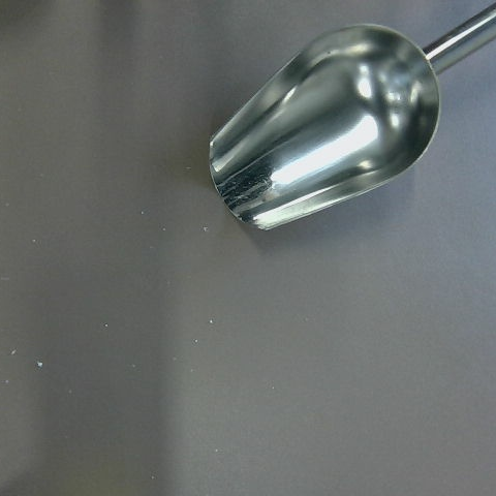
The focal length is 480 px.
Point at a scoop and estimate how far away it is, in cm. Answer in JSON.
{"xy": [324, 129], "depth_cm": 30.3}
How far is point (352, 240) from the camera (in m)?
0.326
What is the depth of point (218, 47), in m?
0.327
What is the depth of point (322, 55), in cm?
29.3
